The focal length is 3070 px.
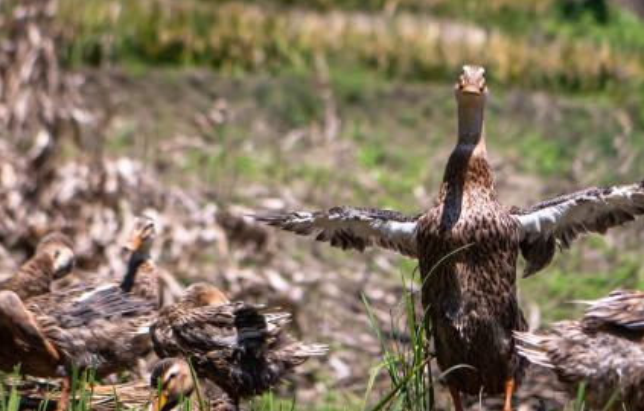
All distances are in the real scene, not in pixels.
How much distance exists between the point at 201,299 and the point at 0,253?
4172mm

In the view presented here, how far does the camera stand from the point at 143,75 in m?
18.8

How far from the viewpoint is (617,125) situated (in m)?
17.4

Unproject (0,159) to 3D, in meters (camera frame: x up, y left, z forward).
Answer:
(0.23, 1.61, 15.39)

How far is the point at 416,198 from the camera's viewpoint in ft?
53.4

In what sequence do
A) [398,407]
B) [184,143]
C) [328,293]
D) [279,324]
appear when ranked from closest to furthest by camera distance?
[398,407] < [279,324] < [328,293] < [184,143]

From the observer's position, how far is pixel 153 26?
19.6 meters

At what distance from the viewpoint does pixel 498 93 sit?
18.1 metres

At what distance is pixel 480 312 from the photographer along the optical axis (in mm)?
8577

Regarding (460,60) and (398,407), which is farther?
(460,60)

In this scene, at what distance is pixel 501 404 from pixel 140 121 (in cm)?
813

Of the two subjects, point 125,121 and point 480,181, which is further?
point 125,121

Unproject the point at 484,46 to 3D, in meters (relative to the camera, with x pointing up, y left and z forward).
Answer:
(1.01, -1.04, 19.52)

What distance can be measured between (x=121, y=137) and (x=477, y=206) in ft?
30.4

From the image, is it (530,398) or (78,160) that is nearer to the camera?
(530,398)

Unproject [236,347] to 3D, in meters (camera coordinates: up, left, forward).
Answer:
(-0.44, 0.26, 9.46)

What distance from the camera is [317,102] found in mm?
18287

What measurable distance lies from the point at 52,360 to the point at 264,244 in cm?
445

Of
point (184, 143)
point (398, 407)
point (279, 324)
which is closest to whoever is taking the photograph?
point (398, 407)

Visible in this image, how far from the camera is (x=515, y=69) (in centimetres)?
1860

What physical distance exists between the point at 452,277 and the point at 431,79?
10584 mm

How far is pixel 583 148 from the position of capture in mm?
16959

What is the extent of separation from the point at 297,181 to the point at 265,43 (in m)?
2.95
